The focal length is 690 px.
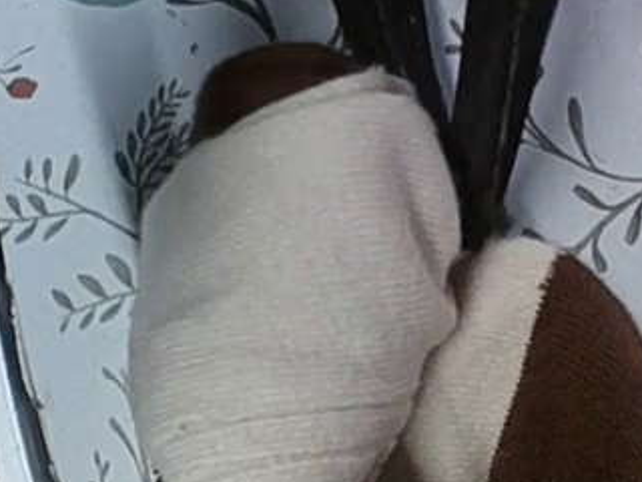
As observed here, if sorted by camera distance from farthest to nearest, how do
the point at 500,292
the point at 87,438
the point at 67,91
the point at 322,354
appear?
the point at 67,91 → the point at 87,438 → the point at 500,292 → the point at 322,354

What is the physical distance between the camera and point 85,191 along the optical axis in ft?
0.45

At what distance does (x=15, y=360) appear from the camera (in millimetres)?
129

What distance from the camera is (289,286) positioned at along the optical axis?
0.08m

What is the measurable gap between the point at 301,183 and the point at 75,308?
7.1cm

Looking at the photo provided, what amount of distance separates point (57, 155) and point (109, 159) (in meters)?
0.01

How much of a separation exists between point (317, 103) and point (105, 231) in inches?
2.68

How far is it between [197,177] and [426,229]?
3.0 cm

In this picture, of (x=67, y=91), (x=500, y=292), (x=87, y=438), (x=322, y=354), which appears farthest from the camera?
(x=67, y=91)

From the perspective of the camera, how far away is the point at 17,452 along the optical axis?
0.12m

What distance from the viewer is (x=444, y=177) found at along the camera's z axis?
96 millimetres

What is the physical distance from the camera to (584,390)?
0.300ft

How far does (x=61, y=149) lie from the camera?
14.0 cm

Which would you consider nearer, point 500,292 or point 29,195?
point 500,292

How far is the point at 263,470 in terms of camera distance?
7.3 centimetres

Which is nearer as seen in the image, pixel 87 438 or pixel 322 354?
pixel 322 354

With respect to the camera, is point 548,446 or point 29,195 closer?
point 548,446

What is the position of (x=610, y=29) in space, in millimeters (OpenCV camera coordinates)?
(60, -41, 127)

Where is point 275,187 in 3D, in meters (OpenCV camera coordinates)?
(-0.005, -0.006, 0.081)

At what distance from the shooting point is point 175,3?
0.15 m

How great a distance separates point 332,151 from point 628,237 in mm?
66

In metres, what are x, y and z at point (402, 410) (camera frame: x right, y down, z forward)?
(0.010, 0.021, 0.084)

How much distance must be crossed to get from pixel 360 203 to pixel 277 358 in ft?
0.07
